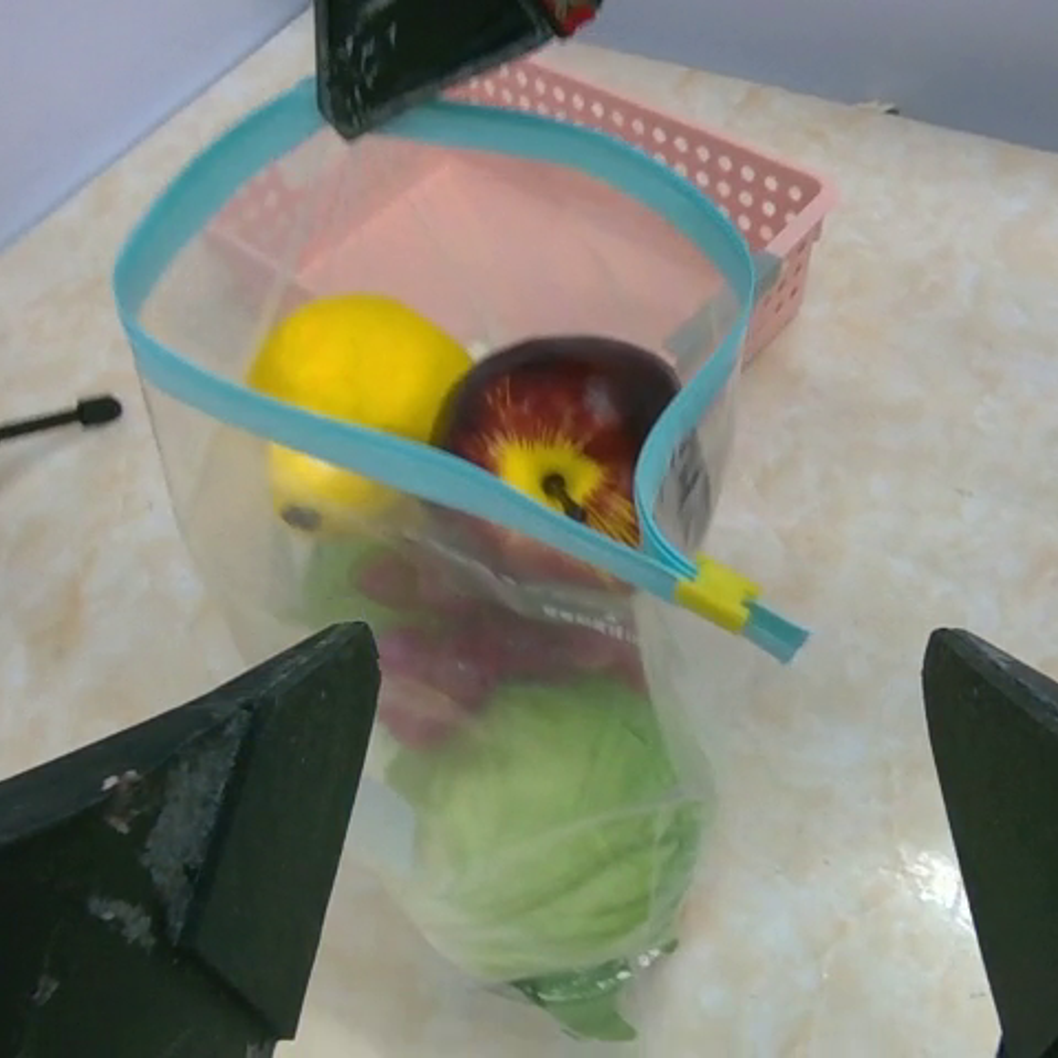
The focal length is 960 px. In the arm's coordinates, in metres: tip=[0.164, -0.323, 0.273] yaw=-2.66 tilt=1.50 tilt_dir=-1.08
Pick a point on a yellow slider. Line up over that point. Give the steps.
Yellow slider: pixel (715, 591)
Going straight down, the gripper lands at: (696, 985)
Error right in the picture ≈ 0.012 m
Error up in the picture ≈ 0.021 m
Picture right, in the arm's axes = (cos(yaw), sin(yaw)) = (cos(-2.66), sin(-2.66)) = (-0.886, -0.463)
Picture up, in the arm's axes = (-sin(yaw), cos(yaw)) = (0.463, -0.886)
Move = error right × picture right + error up × picture up = 0.012 × (-0.886, -0.463) + 0.021 × (0.463, -0.886) = (-0.001, -0.024) m
New position = tip + move = (0.164, -0.323) + (-0.001, -0.024) = (0.163, -0.347) m
Length of the move = √((-0.001)² + (-0.024)²) = 0.024 m
Lined up already (within 0.02 m)? 0.024 ≥ 0.02, so no
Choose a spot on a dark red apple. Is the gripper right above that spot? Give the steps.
Dark red apple: pixel (558, 424)
Going straight down, the gripper lands at: (696, 985)
Error right in the picture ≈ -0.021 m
Error up in the picture ≈ 0.073 m
Picture right, in the arm's axes = (cos(yaw), sin(yaw)) = (cos(-2.66), sin(-2.66)) = (-0.886, -0.463)
Picture up, in the arm's axes = (-sin(yaw), cos(yaw)) = (0.463, -0.886)
Move = error right × picture right + error up × picture up = -0.021 × (-0.886, -0.463) + 0.073 × (0.463, -0.886) = (0.052, -0.055) m
New position = tip + move = (0.164, -0.323) + (0.052, -0.055) = (0.216, -0.378) m
Length of the move = √(0.052² + (-0.055)²) = 0.076 m
Lined up (within 0.02 m)? 0.076 ≥ 0.02, so no
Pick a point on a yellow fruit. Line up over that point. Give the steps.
Yellow fruit: pixel (347, 378)
Going straight down, the gripper lands at: (696, 985)
Error right in the picture ≈ -0.081 m
Error up in the picture ≈ 0.107 m
Picture right, in the arm's axes = (cos(yaw), sin(yaw)) = (cos(-2.66), sin(-2.66)) = (-0.886, -0.463)
Picture up, in the arm's axes = (-sin(yaw), cos(yaw)) = (0.463, -0.886)
Move = error right × picture right + error up × picture up = -0.081 × (-0.886, -0.463) + 0.107 × (0.463, -0.886) = (0.121, -0.057) m
New position = tip + move = (0.164, -0.323) + (0.121, -0.057) = (0.285, -0.380) m
Length of the move = √(0.121² + (-0.057)²) = 0.134 m
Lined up already (within 0.02 m)? 0.134 ≥ 0.02, so no
